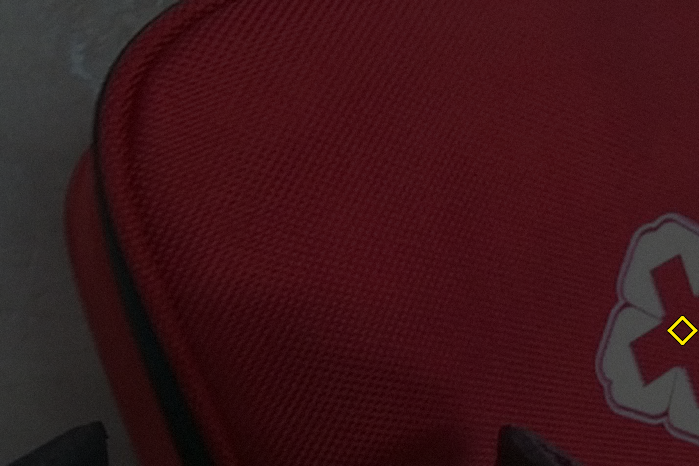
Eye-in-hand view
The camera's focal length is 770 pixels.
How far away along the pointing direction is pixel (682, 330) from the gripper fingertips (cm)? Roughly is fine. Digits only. 4
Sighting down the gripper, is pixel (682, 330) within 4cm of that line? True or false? false
